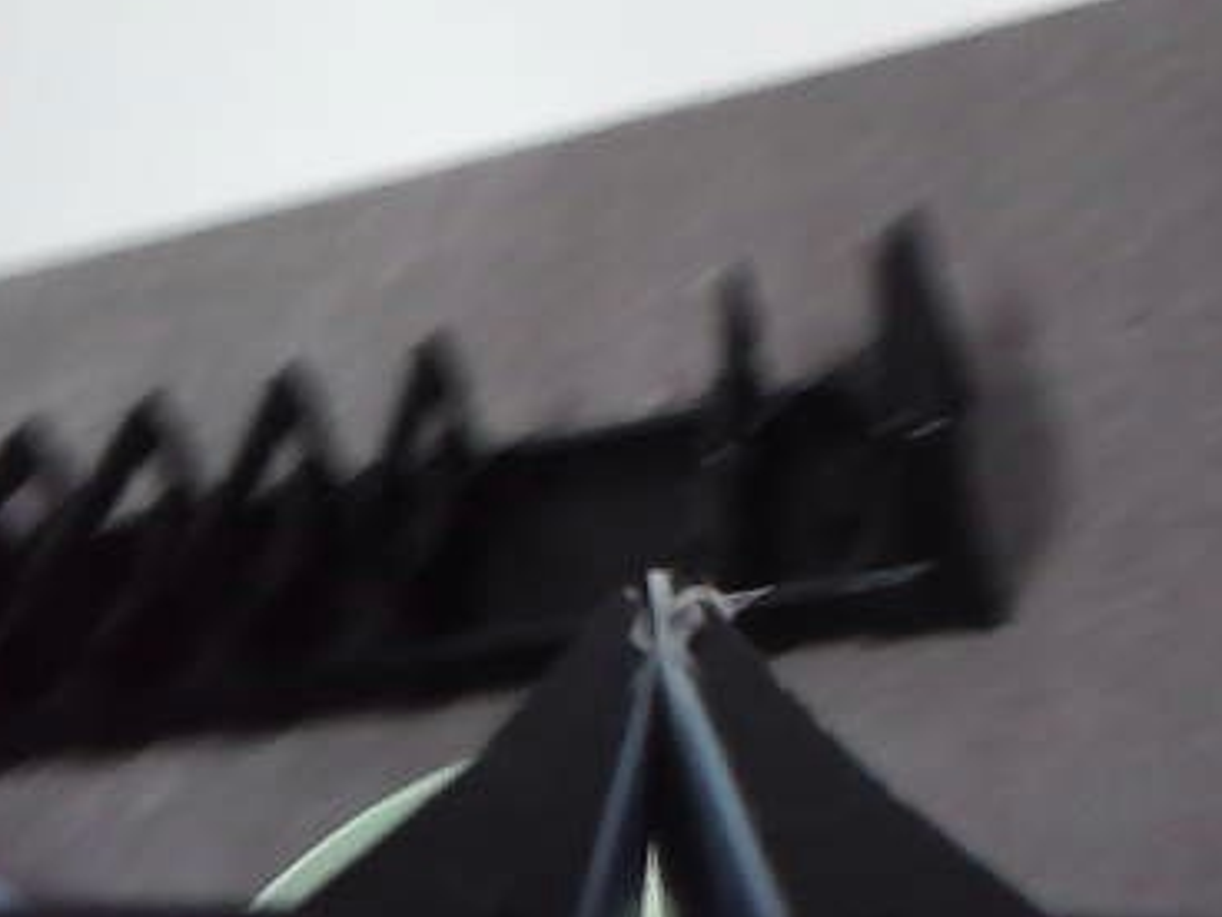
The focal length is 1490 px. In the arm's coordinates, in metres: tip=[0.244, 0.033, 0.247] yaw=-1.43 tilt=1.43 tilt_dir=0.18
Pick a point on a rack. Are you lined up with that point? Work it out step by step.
Rack: pixel (420, 523)
Spot straight below the gripper: below the image
Gap right in the image ≈ -0.144 m
Gap up in the image ≈ 0.310 m
Image right, in the arm's axes = (cos(yaw), sin(yaw)) = (cos(-1.43), sin(-1.43)) = (0.140, -0.990)
Image up, in the arm's axes = (-sin(yaw), cos(yaw)) = (0.990, 0.140)
Move = gap right * image right + gap up * image up = -0.144 * (0.140, -0.990) + 0.310 * (0.990, 0.140) = (0.287, 0.186) m
Goal = tip + move = (0.244, 0.033) + (0.287, 0.186) = (0.531, 0.219) m
Distance to move = sqrt(0.287^2 + 0.186^2) = 0.342 m
Lined up (within 0.02 m)? 0.342 >= 0.02, so no
